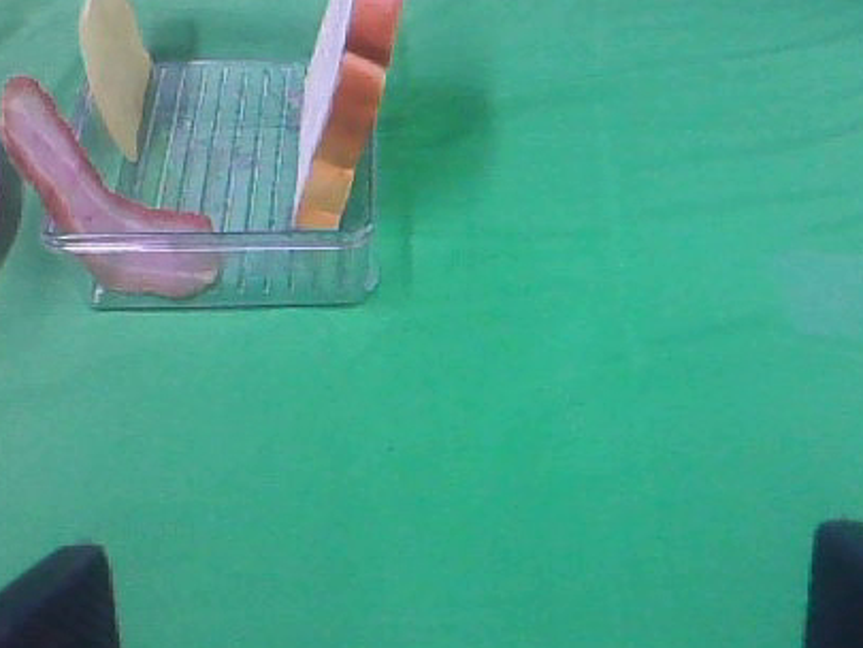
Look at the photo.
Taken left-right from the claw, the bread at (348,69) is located 3 cm left.
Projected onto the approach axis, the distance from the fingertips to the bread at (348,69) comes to 33 cm.
